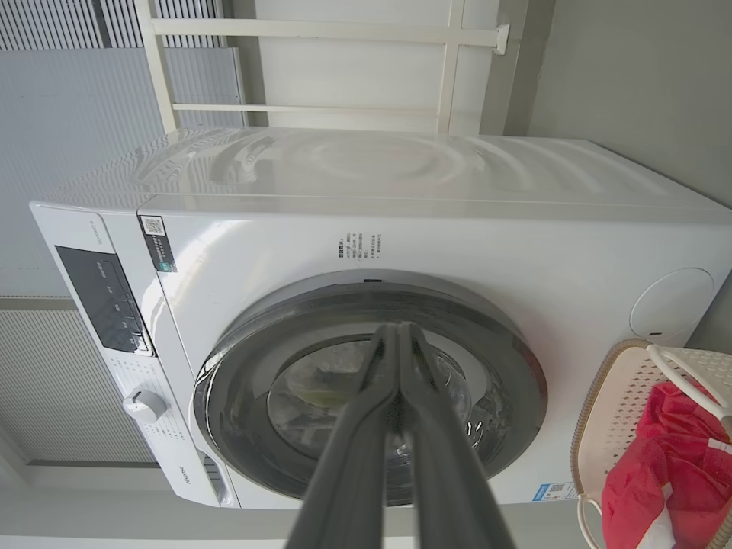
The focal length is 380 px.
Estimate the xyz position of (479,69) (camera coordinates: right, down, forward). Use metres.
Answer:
(0.294, -0.531, 0.938)

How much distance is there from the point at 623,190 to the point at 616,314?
150mm

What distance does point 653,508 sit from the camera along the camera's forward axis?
1.120 feet

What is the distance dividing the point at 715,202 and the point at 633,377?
0.757ft

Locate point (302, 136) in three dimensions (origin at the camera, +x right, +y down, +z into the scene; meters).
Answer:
(-0.101, -0.222, 0.605)

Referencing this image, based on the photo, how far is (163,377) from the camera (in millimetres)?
511

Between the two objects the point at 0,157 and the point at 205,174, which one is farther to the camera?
the point at 0,157

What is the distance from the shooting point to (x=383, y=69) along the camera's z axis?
948 mm

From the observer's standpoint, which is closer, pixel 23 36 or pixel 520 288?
pixel 520 288

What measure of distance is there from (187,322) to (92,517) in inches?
69.50

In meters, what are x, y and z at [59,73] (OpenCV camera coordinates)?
(-0.788, -0.517, 0.960)

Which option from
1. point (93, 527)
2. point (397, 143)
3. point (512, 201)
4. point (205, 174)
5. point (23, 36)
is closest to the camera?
point (512, 201)

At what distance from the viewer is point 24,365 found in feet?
4.955

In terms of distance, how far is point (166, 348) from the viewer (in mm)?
478

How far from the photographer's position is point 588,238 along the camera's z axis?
36.0 cm

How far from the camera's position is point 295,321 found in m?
0.390

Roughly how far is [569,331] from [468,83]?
0.774m

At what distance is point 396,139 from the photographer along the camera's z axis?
1.990 feet

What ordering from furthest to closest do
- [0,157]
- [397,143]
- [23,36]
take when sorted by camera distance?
[0,157]
[23,36]
[397,143]

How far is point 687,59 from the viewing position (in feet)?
1.485

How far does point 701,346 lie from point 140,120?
1280 mm

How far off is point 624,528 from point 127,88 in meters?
1.310

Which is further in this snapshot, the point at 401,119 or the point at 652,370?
the point at 401,119
